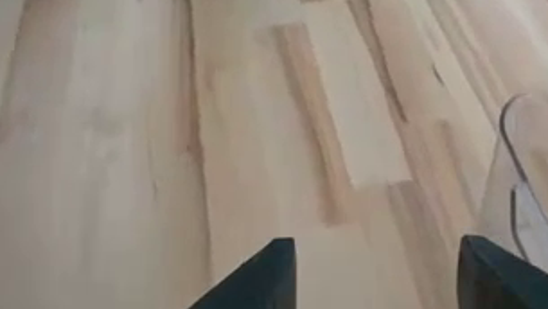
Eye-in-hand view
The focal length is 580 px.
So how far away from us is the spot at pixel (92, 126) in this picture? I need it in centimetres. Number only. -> 41.7
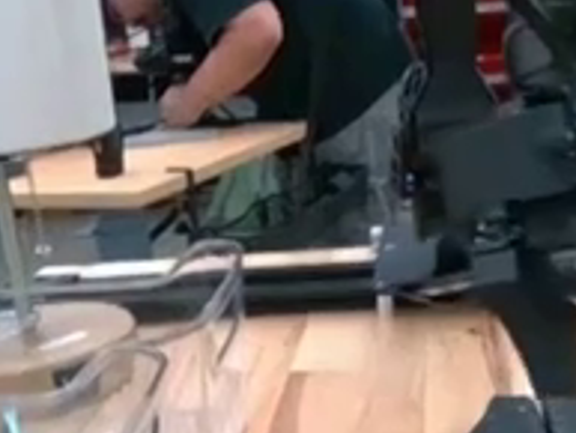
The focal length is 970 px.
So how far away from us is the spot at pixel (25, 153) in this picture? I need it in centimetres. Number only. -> 64.0
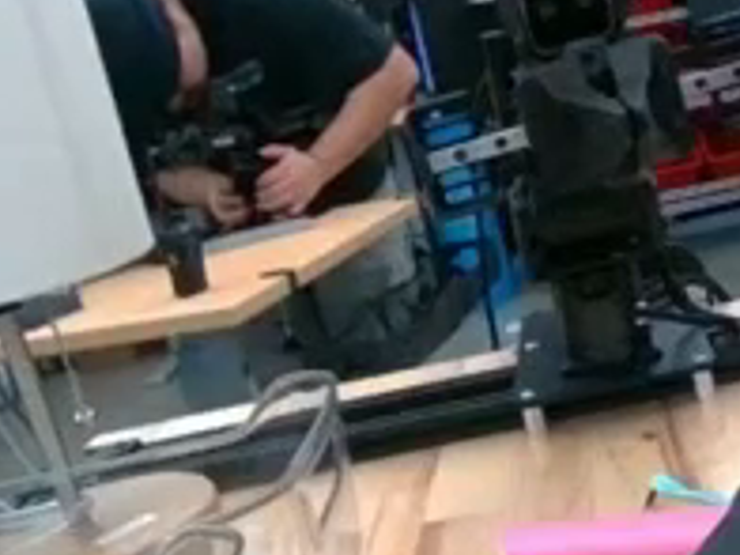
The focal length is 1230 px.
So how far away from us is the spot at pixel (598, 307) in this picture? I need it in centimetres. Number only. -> 76.3
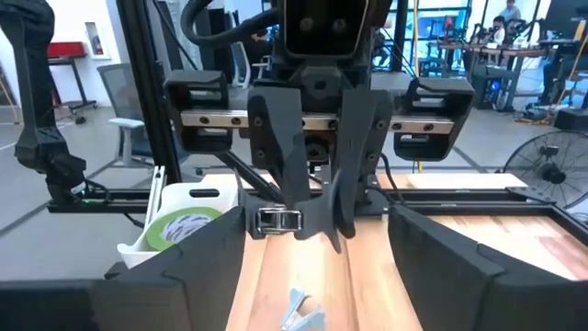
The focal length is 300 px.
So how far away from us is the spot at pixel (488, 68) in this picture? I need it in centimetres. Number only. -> 458.4
